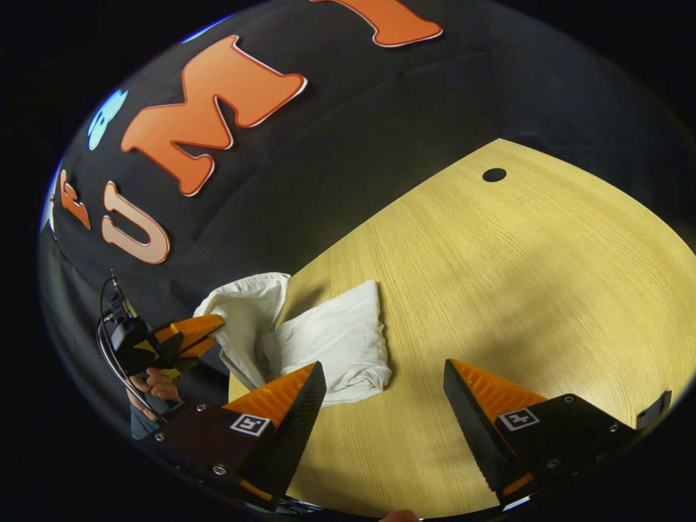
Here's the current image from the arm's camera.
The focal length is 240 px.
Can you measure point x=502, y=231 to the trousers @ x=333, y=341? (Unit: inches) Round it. Estimated: 14 inches.
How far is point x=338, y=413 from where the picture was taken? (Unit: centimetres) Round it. 30 centimetres or so.
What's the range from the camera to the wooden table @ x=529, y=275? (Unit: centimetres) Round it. I'd estimate 24 centimetres.
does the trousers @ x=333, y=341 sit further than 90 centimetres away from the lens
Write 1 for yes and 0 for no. 0
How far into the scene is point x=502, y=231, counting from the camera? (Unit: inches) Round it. I'd say 12 inches.
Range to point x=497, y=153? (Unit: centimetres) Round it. Depth: 43 centimetres.
